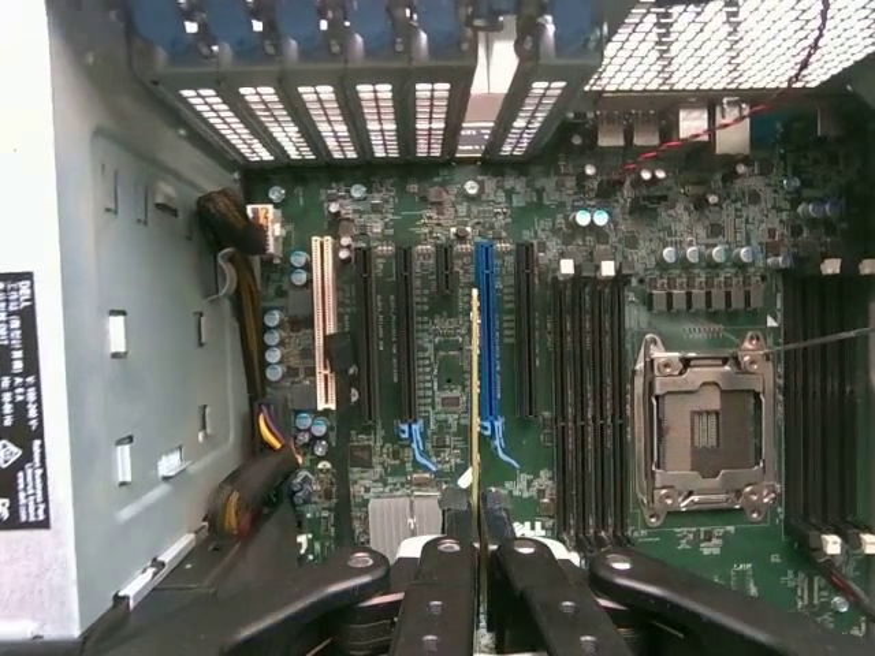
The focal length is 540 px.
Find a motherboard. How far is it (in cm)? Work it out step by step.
Pixel: (648, 420)
Edge pixels: (265, 375), (864, 375)
Size in the image = 864 - 265 = 599 px
Actual size ≈ 31.5 cm
Distance = focal length · actual size / size in the image = 540 · 31.5 / 599 = 28.4 cm
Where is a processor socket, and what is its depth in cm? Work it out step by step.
Pixel: (703, 403)
Edge pixels: (702, 352), (707, 508)
Size in the image = √((707 - 702)² + (508 - 352)²) = 156 px
Actual size ≈ 8.2 cm
Distance = focal length · actual size / size in the image = 540 · 8.2 / 156 = 28.4 cm
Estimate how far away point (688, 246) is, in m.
0.282
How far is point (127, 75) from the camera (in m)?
0.166
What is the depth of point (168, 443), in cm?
18.9
